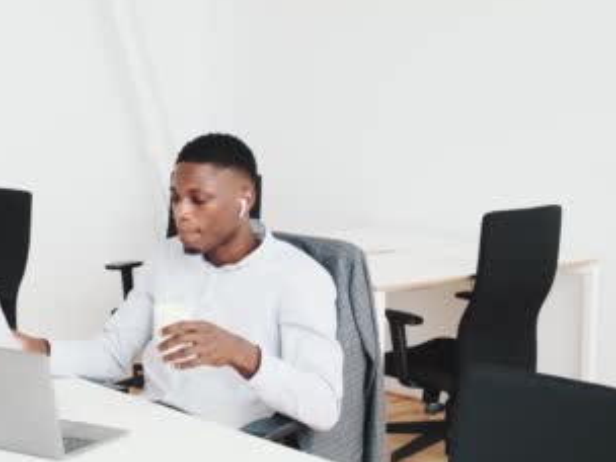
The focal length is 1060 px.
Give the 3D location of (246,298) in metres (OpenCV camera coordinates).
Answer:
(-0.13, 0.15, 2.29)

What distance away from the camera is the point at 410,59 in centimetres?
483

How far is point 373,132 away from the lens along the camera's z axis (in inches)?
197

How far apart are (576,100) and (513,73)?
313mm

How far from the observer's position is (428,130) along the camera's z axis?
4.78 metres

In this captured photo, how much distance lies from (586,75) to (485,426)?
2872mm

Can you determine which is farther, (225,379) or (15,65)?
(15,65)

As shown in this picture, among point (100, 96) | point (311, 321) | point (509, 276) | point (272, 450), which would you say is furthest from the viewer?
point (100, 96)

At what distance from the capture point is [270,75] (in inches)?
217

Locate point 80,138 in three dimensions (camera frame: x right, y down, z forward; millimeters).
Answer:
(-1132, -459, 5204)

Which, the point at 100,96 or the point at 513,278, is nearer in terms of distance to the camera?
the point at 513,278

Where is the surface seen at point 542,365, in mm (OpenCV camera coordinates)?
(971, 562, 4529)

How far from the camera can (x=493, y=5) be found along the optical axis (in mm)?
4518

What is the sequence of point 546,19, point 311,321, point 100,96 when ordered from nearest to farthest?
1. point 311,321
2. point 546,19
3. point 100,96

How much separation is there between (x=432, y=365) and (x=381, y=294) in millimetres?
328

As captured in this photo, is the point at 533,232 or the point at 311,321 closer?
the point at 311,321

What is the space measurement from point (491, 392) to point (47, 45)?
3883mm

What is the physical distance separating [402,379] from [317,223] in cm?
176

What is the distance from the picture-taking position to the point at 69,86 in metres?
5.14

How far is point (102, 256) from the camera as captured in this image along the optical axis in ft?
17.5

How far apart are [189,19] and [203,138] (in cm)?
352

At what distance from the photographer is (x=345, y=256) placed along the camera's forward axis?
7.68ft

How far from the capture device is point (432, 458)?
4.17 m
